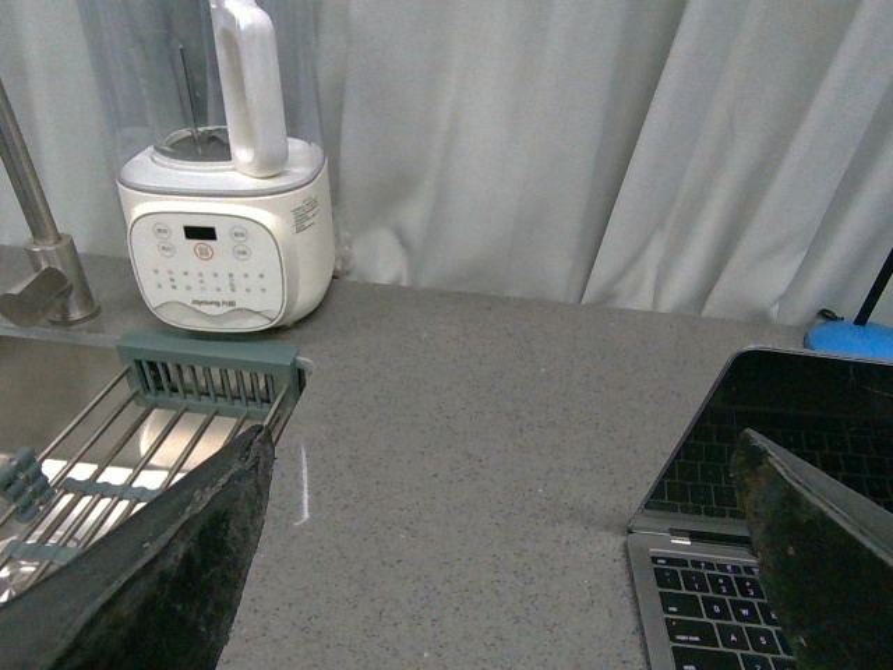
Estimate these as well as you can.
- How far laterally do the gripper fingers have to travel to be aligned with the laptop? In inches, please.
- I'd say 8 in to the right.
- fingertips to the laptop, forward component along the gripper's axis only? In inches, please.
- 7 in or so.
